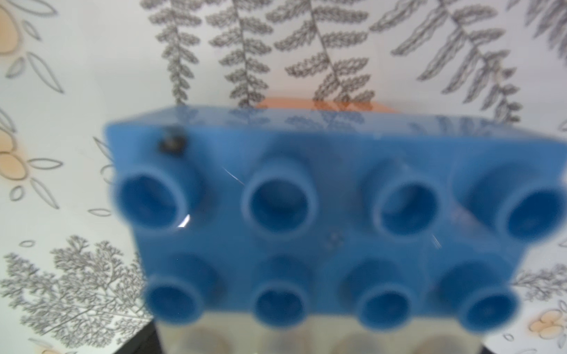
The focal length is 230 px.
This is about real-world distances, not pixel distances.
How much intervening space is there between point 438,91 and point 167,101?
0.075 metres

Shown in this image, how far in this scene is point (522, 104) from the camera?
6.1 centimetres

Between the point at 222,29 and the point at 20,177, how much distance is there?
7.8 cm

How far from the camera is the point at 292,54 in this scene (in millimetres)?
61

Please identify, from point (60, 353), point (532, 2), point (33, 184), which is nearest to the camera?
point (532, 2)

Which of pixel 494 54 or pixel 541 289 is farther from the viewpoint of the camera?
pixel 541 289

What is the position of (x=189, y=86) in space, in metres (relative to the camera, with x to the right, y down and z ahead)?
(-0.025, -0.023, 0.065)

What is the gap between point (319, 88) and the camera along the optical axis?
0.063m

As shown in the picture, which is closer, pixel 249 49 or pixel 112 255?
pixel 249 49

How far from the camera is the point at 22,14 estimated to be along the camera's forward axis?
62 mm

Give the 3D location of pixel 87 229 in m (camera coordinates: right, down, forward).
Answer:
(-0.068, 0.017, 0.085)

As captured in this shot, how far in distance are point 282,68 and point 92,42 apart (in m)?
0.049

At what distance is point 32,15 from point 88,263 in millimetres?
74

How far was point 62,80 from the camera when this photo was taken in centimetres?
6.7

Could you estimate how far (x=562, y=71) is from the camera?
0.057m

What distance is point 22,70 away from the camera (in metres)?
0.067

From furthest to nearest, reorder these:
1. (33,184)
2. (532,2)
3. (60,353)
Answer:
(60,353) → (33,184) → (532,2)

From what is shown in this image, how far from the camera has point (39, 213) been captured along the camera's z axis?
84 millimetres

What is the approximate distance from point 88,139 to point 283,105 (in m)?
0.059

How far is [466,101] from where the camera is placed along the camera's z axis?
6.2 centimetres

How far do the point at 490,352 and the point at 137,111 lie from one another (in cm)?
12.0

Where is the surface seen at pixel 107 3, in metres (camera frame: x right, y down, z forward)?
(-0.043, -0.039, 0.060)

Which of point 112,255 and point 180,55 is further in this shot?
point 112,255
